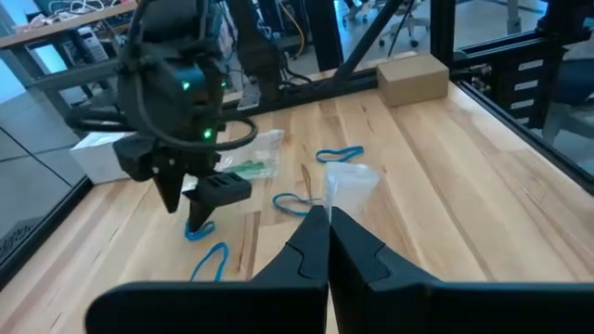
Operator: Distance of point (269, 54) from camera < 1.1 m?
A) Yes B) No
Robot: A) Yes
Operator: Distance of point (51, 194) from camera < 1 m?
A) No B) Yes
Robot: A) No
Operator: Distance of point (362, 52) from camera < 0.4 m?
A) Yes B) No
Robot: B) No
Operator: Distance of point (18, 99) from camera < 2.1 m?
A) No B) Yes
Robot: A) No
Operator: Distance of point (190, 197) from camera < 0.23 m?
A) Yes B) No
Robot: B) No
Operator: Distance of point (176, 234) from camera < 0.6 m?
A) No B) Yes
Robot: B) Yes
